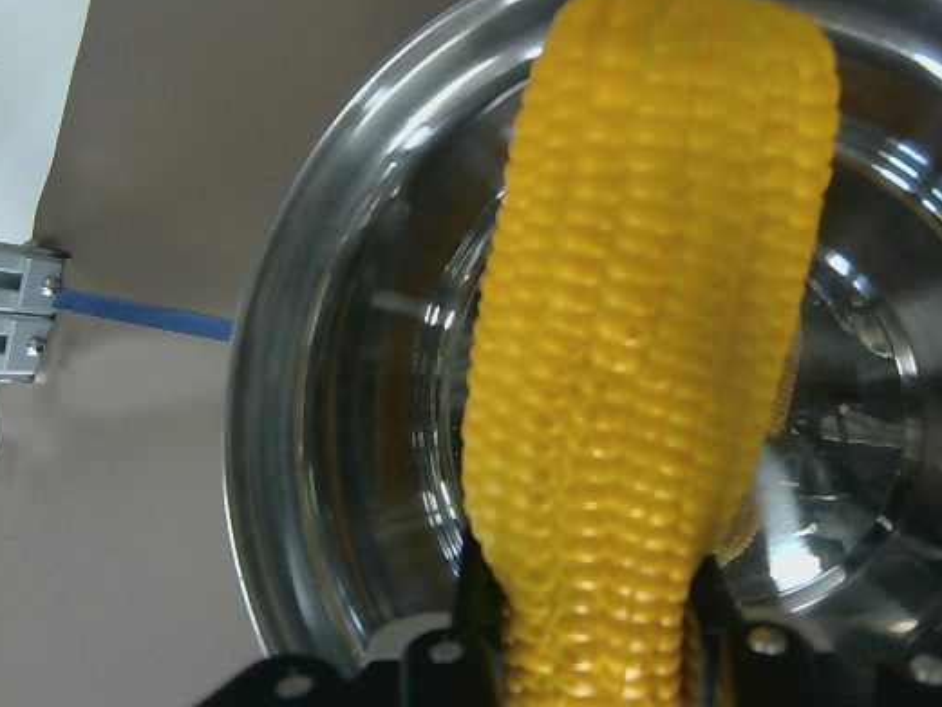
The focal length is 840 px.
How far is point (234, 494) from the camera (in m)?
0.234
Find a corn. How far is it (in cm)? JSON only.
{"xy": [668, 172], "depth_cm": 12.5}
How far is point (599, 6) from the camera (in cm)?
13.2
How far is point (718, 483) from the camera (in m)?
0.131
